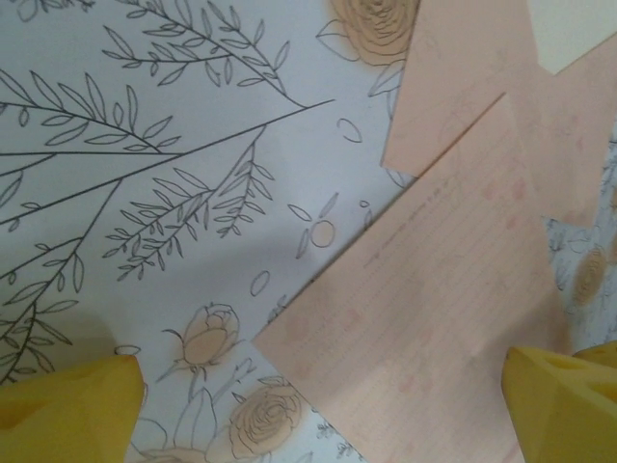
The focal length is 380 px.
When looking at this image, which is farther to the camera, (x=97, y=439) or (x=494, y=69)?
(x=494, y=69)

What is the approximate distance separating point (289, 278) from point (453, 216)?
0.08 meters

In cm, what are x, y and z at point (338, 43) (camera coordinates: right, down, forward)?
(0.8, -5.6, 11.2)

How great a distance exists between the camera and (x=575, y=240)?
0.21 metres

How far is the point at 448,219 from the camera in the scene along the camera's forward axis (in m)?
0.15

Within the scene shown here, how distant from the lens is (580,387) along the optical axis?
69 mm

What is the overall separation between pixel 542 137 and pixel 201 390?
0.591 ft

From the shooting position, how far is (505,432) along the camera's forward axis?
0.22 m

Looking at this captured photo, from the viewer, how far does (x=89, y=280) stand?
9.0 centimetres

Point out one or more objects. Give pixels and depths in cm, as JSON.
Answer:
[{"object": "letter", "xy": [453, 319], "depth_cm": 16.8}, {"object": "envelope", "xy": [463, 87], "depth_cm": 14.2}]

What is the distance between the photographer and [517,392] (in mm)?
88

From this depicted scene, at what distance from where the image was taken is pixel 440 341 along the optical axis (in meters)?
0.17

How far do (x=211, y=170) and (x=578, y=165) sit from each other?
19.7cm

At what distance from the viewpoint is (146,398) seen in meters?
0.10

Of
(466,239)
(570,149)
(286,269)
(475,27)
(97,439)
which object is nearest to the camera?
(97,439)

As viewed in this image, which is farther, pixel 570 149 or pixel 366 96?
pixel 570 149

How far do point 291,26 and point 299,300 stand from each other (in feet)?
0.27

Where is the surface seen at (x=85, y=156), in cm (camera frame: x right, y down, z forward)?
(-5.1, -1.7, 8.4)
